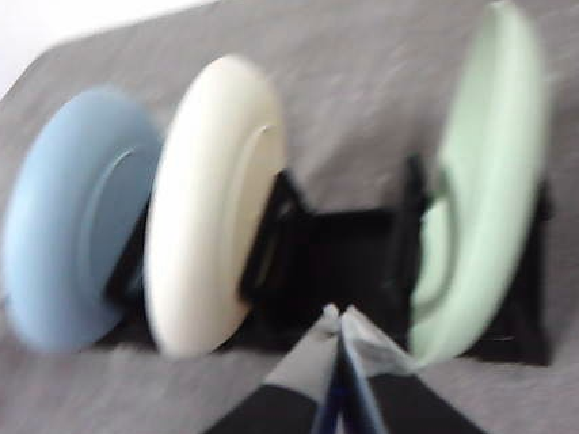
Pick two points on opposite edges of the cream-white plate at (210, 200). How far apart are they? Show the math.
Actual size ≈ 18.4 cm
Edges: (173, 357), (248, 61)
Apparent size = √((248 − 173)² + (357 − 61)²) = 305 px
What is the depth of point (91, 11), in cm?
94.5
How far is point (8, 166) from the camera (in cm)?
80.2
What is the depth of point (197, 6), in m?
0.878
